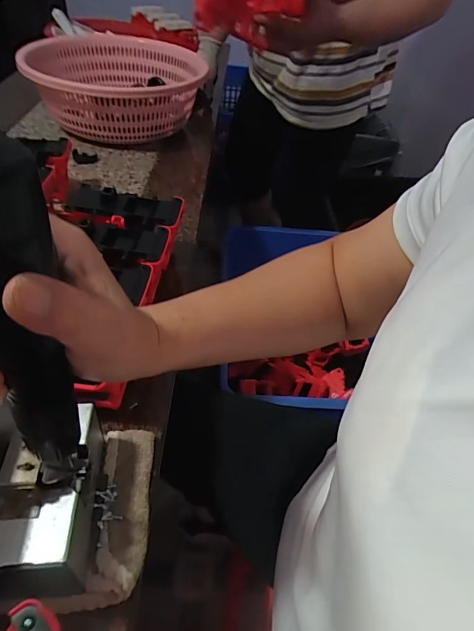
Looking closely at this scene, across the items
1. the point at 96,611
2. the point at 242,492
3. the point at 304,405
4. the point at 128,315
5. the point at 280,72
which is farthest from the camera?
the point at 280,72

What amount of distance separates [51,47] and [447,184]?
97.9 cm

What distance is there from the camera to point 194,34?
3.961ft

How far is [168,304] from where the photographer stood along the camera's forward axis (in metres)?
0.266

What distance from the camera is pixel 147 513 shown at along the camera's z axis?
0.354 meters

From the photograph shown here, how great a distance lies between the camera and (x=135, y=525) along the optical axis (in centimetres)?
34.3

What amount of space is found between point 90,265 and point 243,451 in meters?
0.343

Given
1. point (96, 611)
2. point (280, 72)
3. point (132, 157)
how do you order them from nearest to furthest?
point (96, 611) → point (132, 157) → point (280, 72)

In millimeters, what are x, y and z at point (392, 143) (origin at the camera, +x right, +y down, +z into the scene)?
(756, -834, 1960)

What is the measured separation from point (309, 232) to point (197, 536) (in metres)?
0.843

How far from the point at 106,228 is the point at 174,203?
10.5 cm

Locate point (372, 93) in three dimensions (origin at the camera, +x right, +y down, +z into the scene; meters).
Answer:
(0.325, -0.532, 0.966)

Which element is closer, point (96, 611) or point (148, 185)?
point (96, 611)

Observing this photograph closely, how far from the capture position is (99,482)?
14.00 inches

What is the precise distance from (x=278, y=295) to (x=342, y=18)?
26.58 inches

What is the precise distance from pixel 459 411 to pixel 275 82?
1.025m

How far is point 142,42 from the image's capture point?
0.992 metres

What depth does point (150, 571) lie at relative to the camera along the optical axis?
846mm

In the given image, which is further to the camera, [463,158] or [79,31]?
[79,31]

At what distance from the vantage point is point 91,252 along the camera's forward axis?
0.196m

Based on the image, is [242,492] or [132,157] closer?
[242,492]

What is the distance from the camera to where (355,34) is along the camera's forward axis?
2.584 feet

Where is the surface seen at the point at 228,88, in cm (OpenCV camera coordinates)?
(-4.5, -118.0, 210.0)
